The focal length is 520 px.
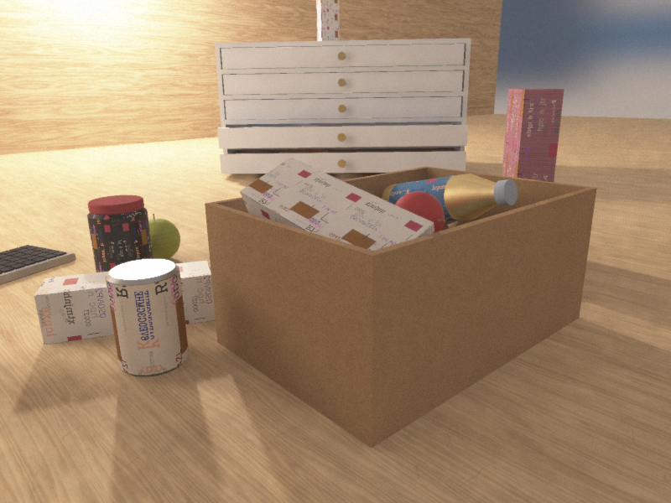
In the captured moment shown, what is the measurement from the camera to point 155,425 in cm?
47.2

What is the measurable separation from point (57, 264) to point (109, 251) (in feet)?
0.652

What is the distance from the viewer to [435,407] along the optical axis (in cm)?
49.1

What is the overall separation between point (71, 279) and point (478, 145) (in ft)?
7.522

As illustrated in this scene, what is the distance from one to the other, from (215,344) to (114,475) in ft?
0.723

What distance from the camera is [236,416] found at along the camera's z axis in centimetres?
48.4

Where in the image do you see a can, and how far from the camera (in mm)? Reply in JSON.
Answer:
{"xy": [148, 316], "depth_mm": 529}

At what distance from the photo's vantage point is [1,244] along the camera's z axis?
104.3cm

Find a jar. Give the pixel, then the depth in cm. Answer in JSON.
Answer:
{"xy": [118, 230], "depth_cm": 76.5}

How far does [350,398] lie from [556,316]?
31.6 cm

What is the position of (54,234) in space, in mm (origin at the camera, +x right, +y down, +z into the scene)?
(-597, -37, 1110)

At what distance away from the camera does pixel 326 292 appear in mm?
439

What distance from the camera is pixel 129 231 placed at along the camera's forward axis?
774 millimetres

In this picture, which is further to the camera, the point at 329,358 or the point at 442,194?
the point at 442,194

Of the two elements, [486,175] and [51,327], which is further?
[486,175]

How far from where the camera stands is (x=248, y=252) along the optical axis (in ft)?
1.720

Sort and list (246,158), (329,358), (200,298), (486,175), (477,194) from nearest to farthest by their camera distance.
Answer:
(329,358), (477,194), (200,298), (486,175), (246,158)

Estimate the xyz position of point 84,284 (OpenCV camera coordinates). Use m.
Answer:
(-0.307, 0.041, 0.638)

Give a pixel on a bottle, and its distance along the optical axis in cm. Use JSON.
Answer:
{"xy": [459, 194], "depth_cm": 62.9}

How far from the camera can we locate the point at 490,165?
6.426ft
